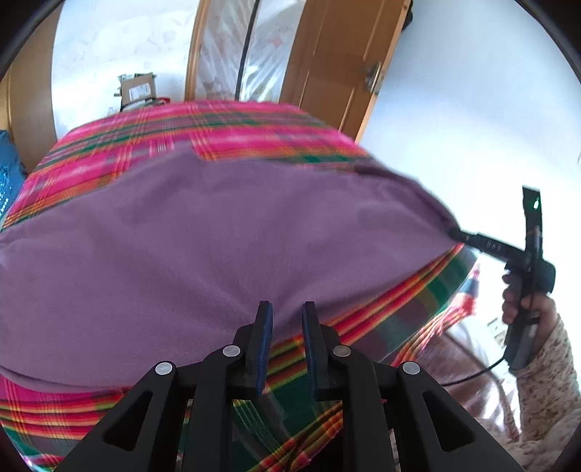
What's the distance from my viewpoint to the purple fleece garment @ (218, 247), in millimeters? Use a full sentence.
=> The distance from the camera to the purple fleece garment @ (218, 247) is 169 millimeters.
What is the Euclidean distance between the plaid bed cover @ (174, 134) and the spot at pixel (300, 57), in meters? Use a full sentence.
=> The direct distance between the plaid bed cover @ (174, 134) and the spot at pixel (300, 57) works out to 1.567 meters.
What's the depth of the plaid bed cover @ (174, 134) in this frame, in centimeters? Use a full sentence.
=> In camera coordinates, the plaid bed cover @ (174, 134) has a depth of 34.0 centimeters.
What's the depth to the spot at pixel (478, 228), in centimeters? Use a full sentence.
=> The z-distance from the camera to the spot at pixel (478, 228) is 81.0 centimeters.
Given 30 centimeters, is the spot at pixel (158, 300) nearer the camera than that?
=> Yep
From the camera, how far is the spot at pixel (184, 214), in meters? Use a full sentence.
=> The spot at pixel (184, 214) is at a depth of 0.180 meters.
